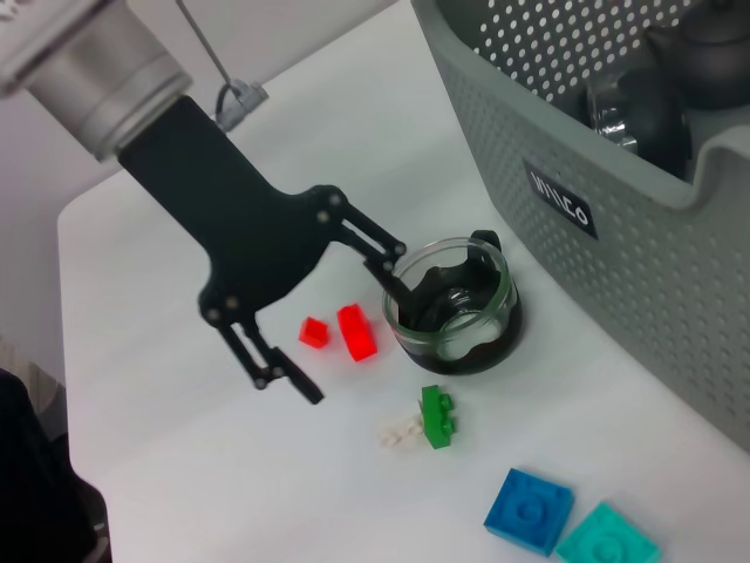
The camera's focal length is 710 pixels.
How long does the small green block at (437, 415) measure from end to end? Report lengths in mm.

It's 34 millimetres long.

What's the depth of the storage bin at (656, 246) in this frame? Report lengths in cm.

Around 26.4 centimetres.

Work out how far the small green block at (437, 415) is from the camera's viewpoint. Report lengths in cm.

37.7 centimetres or so.

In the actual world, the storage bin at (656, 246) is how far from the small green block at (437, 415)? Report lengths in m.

About 0.158 metres.

